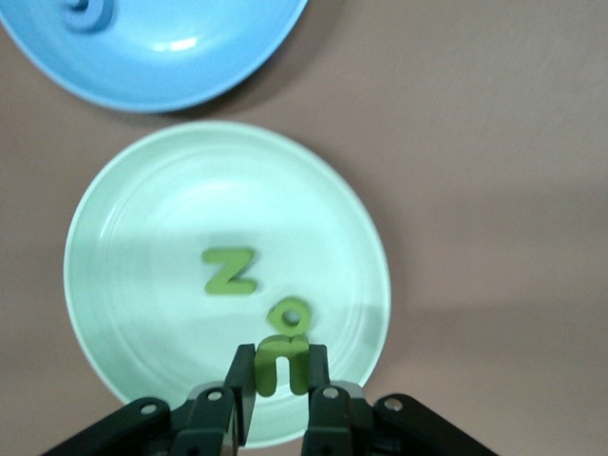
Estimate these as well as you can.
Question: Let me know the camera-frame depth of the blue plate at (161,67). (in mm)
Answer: 218 mm

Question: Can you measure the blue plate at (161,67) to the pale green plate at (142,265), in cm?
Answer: 12.6 cm

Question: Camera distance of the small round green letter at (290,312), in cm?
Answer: 23.2 cm

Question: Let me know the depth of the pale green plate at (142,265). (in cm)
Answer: 24.5 cm

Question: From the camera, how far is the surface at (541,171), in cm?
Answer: 20.7 cm

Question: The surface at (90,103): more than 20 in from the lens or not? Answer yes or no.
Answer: no

